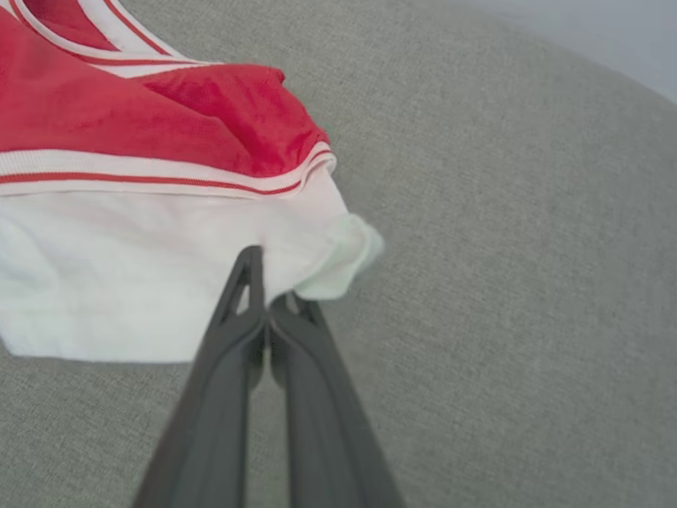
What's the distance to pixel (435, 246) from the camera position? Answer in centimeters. 23.8 cm
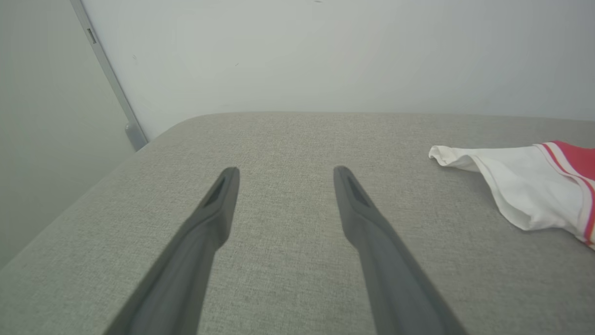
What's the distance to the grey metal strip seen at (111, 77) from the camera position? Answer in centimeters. 65.6 cm
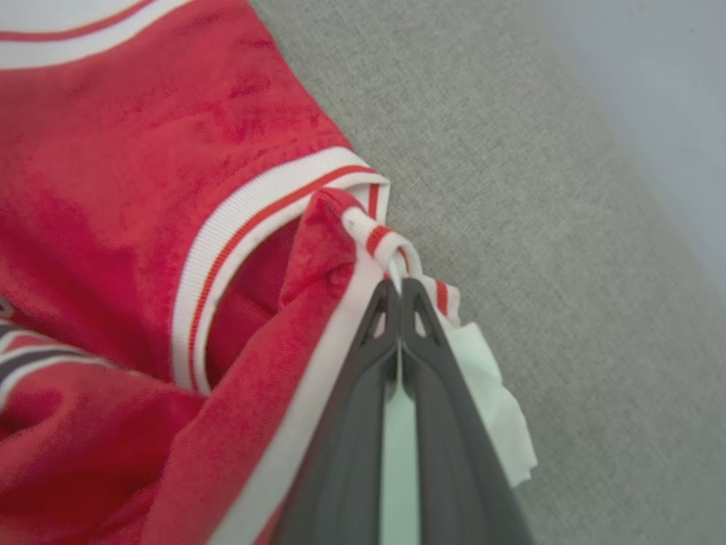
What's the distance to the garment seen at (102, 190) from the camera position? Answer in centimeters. 11.2 cm
